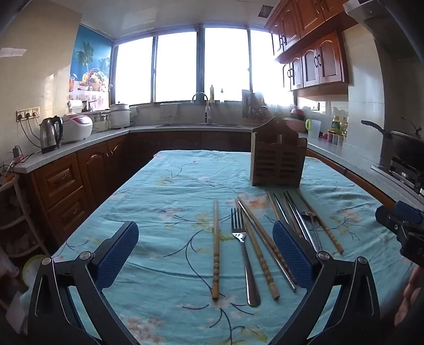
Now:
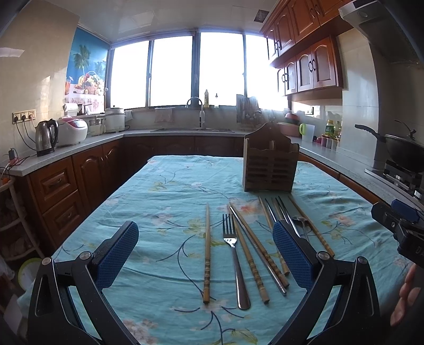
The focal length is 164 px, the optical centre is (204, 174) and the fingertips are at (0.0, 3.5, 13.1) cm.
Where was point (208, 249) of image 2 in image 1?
[217, 244]
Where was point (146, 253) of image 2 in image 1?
[153, 248]
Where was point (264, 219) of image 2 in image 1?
[273, 214]
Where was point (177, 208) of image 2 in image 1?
[185, 202]
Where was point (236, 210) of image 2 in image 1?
[245, 204]
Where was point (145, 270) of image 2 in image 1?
[152, 265]
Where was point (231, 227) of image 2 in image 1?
[239, 222]
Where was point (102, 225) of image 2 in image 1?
[107, 220]
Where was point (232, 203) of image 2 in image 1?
[240, 197]
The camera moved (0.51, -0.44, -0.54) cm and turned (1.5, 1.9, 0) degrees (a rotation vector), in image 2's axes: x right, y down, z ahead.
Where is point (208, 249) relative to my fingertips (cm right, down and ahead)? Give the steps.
Same point in image 1: (217, 244)
Lens distortion: small
With the camera's turn undone = (217, 244) rotated by (-1.5, -1.9, 0) degrees = (212, 249)
Shift in x = 212 - 208 = 4 px, too small to triangulate
Depth ≈ 22.4 cm
Right of the camera ≈ 0.6 cm
Down from the camera ≈ 11.0 cm
From the fingertips = (right, down, depth) - fingertips = (0.6, 11.0, 22.4) - (0.0, 3.5, 13.1) = (0.6, 7.5, 9.3) cm
Is that point where the fingertips would close? no
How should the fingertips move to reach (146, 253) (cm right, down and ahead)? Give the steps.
Same point in image 1: (153, 248)
Lens distortion: too large to triangulate
Depth ≈ 21.0 cm
Right of the camera ≈ -8.5 cm
Down from the camera ≈ 11.5 cm
From the fingertips = (right, down, depth) - fingertips = (-8.5, 11.5, 21.0) - (0.0, 3.5, 13.1) = (-8.5, 8.0, 7.9) cm
Is that point where the fingertips would close? no
